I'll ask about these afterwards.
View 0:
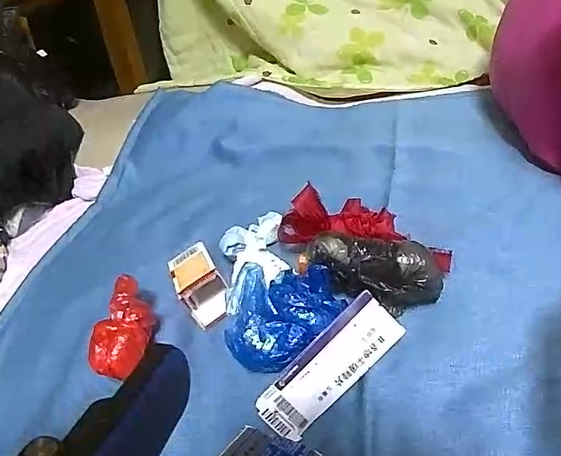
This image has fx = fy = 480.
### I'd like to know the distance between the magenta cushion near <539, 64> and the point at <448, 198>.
Roughly 19.9cm

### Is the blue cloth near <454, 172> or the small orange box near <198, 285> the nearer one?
The small orange box

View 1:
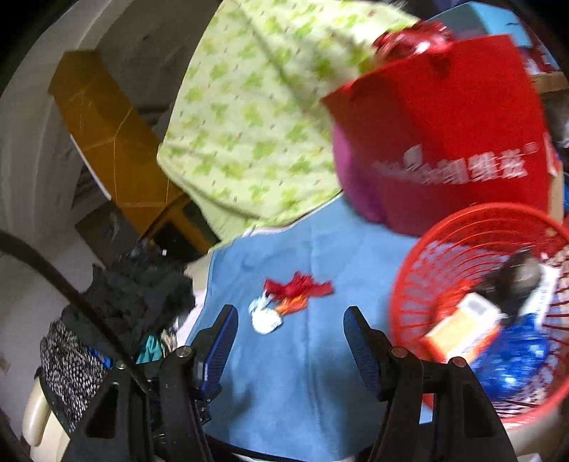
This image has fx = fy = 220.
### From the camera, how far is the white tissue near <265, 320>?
Roughly 46.5cm

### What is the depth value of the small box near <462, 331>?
Roughly 15.7cm

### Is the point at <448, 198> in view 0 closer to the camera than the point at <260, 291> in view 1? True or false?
True

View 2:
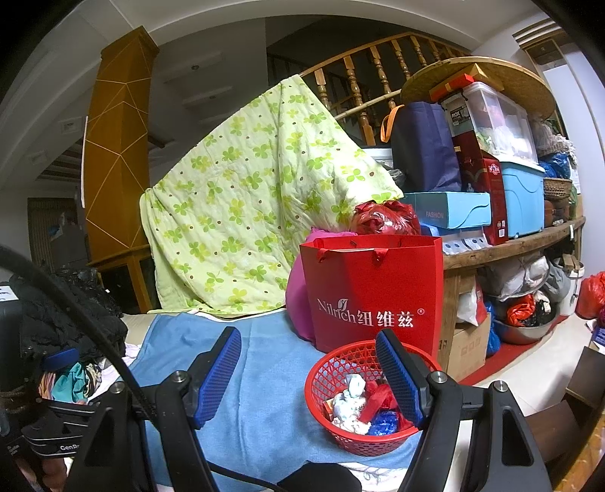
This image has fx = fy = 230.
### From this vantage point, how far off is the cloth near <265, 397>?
Roughly 49.2cm

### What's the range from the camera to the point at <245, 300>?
Roughly 115.0cm

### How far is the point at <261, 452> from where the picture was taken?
Roughly 33.7cm

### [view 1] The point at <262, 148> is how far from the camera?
Roughly 102.9cm

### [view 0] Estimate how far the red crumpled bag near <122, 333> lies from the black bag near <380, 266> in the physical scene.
Roughly 24.6cm

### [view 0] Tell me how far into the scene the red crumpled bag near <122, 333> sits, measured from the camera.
Roughly 42.6cm

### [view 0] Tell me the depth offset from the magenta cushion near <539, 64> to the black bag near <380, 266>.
Roughly -9.3cm

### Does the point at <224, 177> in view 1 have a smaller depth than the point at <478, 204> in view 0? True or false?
False

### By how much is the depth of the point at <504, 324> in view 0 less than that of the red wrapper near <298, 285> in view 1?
12.2cm

